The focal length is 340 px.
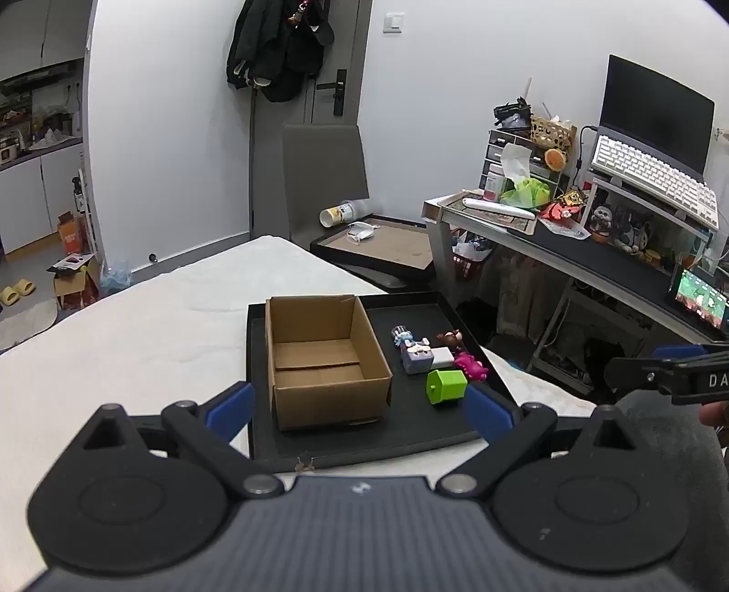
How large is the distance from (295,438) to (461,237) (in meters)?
0.814

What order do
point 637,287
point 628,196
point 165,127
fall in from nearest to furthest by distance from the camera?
point 637,287, point 628,196, point 165,127

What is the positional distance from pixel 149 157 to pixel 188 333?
4.093 ft

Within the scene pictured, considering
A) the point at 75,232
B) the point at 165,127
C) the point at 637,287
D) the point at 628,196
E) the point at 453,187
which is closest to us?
the point at 637,287

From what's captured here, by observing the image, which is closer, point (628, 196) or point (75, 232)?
point (628, 196)

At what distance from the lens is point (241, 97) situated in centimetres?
151.4

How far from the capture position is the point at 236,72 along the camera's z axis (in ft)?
3.991

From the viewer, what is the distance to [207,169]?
1.594 meters

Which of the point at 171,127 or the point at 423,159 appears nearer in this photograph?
the point at 423,159

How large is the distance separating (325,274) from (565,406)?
61.3cm

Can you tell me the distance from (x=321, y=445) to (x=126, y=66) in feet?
5.528

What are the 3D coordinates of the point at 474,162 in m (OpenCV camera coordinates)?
(0.377, -0.458, 1.001)

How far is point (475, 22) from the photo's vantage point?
767mm

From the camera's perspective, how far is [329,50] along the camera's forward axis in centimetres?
116.1

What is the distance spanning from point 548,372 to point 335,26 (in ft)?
5.092

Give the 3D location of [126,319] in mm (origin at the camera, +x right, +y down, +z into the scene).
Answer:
(-501, 36, 606)

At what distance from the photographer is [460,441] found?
1.489 ft

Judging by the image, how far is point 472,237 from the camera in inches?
39.68

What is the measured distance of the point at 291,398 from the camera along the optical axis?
39.7cm

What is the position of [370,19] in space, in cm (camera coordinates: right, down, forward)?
(4.1, -111.1, 98.4)

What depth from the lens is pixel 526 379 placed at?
569mm

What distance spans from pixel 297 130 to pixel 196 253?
1.078 m

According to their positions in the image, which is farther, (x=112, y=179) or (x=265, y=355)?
(x=112, y=179)
